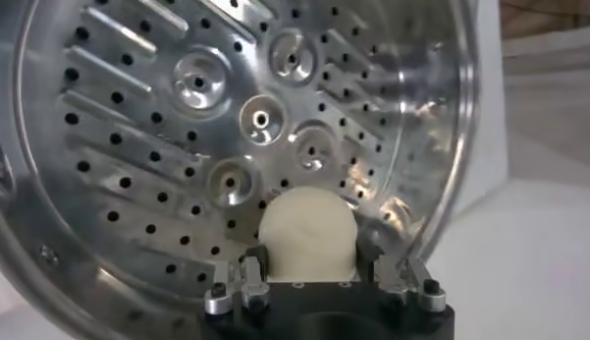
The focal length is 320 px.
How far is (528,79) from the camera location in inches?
45.28

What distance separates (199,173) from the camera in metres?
0.226

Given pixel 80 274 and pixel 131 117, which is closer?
pixel 80 274

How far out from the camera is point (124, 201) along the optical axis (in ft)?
0.673

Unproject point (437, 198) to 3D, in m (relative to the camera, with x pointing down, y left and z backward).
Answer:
(0.024, -0.117, -0.264)

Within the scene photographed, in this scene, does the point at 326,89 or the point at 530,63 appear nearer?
the point at 326,89

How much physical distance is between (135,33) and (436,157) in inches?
9.34

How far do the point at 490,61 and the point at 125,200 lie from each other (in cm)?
64.1

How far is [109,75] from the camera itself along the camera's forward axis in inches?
7.50

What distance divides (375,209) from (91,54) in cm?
24.1

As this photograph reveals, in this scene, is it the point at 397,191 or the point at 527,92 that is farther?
the point at 527,92

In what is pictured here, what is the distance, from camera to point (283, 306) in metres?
0.148

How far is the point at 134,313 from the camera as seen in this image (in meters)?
0.179

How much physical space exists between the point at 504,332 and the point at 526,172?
0.440 metres

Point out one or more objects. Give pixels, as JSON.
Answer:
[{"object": "bun", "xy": [306, 233]}]

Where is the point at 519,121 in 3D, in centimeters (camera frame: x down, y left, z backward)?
(-14.3, -66.4, -94.2)

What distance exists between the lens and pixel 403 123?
0.296 meters

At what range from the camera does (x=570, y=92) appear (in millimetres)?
1016
